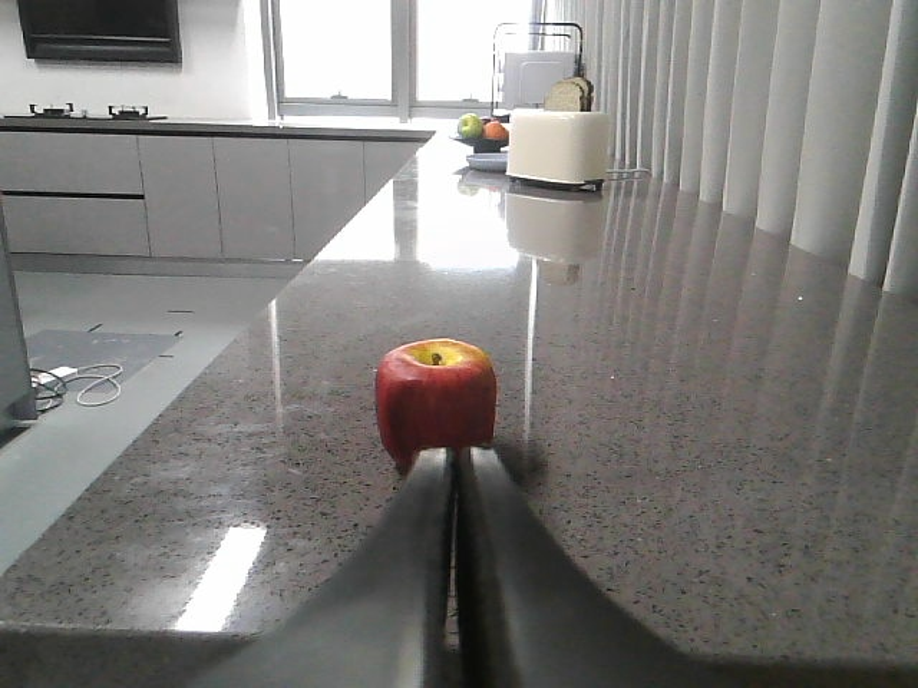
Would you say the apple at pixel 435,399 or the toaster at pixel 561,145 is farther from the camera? toaster
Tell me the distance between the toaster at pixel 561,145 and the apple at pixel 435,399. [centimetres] 123
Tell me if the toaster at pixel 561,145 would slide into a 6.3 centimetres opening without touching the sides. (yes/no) no
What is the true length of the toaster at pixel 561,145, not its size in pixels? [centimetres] 22
